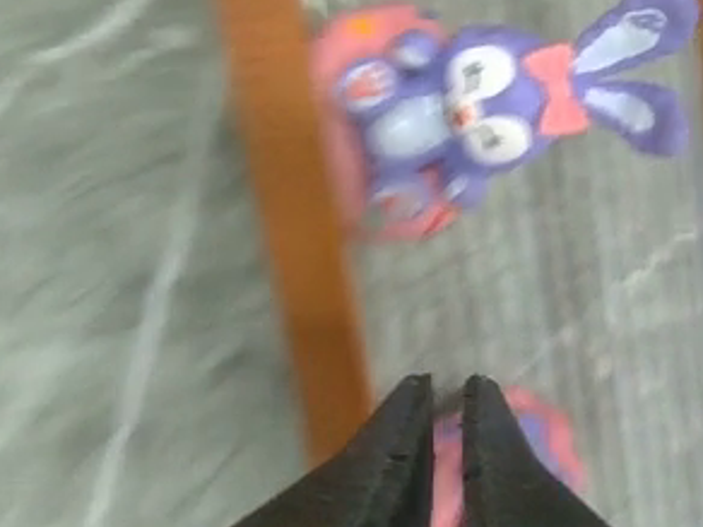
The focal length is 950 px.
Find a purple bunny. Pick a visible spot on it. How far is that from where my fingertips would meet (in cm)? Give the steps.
Where the fingertips would meet: pixel (446, 401), depth ≈ 14.9 cm
Purple bunny: pixel (487, 109), depth ≈ 23.0 cm
Ahead = object depth − fingertip depth = 23.0 − 14.9 = 8.1 cm
Right of the fingertips ≈ 0.7 cm
Down from the fingertips ≈ -6.1 cm
Distance = √(ahead² + right² + down²) = √(8.1² + 0.7² + (-6.1)²) = 10.2 cm
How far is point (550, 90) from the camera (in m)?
0.23
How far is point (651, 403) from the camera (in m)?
0.34
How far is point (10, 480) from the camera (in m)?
0.22
